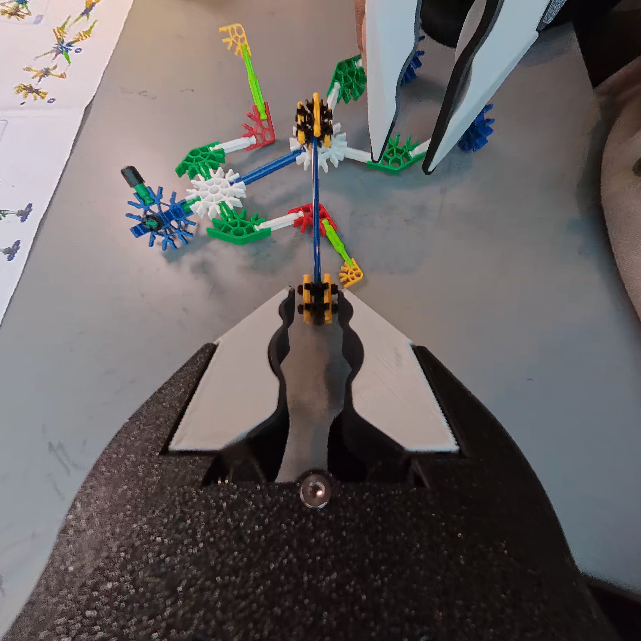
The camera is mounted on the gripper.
In the real scene, the toy model located at [215, 194] and the white snowflake connector located at [322, 152] are separated by 0.075 meters, point to point.
From the lens, the thin blue rod located at [315, 208] is about 0.160 meters away.
distance from the yellow-and-black hub located at [316, 302] to the thin blue rod located at [315, 208] is roughly 0.059 meters
The range from the camera to the white snowflake connector located at [322, 152] is 0.176 meters.
The picture puts the spot at pixel [49, 145] at a depth of 0.214 meters.
